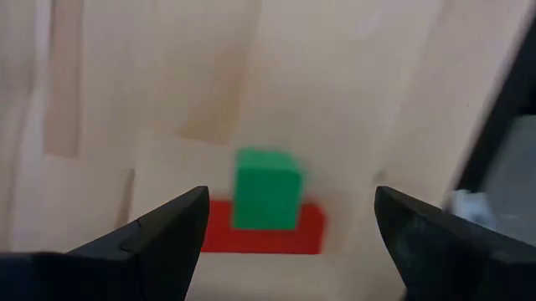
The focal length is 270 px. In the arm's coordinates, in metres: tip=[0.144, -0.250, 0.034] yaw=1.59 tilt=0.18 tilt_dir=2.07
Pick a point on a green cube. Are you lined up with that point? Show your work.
Green cube: at (267, 188)
Going straight down, the gripper lands at: (281, 176)
Offset right in the picture ≈ -0.007 m
Offset up in the picture ≈ -0.006 m
Picture right, in the arm's axes = (cos(yaw), sin(yaw)) = (cos(1.59), sin(1.59)) = (-0.019, 1.000)
Picture up, in the arm's axes = (-sin(yaw), cos(yaw)) = (-1.000, -0.019)
Move = offset right × picture right + offset up × picture up = -0.007 × (-0.019, 1.000) + (-0.006) × (-1.000, -0.019) = (0.006, -0.007) m
Target = tip + move = (0.144, -0.250) + (0.006, -0.007) = (0.150, -0.257) m
Distance to move = √(0.006² + (-0.007)²) = 0.009 m
Lined up (within 0.02 m)? 0.009 < 0.02, so yes
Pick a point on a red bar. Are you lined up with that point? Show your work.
Red bar: at (310, 238)
Going straight down, the gripper lands at: (281, 176)
Offset right in the picture ≈ 0.024 m
Offset up in the picture ≈ -0.052 m
Picture right, in the arm's axes = (cos(yaw), sin(yaw)) = (cos(1.59), sin(1.59)) = (-0.019, 1.000)
Picture up, in the arm's axes = (-sin(yaw), cos(yaw)) = (-1.000, -0.019)
Move = offset right × picture right + offset up × picture up = 0.024 × (-0.019, 1.000) + (-0.052) × (-1.000, -0.019) = (0.052, 0.025) m
Target = tip + move = (0.144, -0.250) + (0.052, 0.025) = (0.196, -0.225) m
Distance to move = √(0.052² + 0.025²) = 0.058 m
Lined up (within 0.02 m)? 0.058 ≥ 0.02, so no
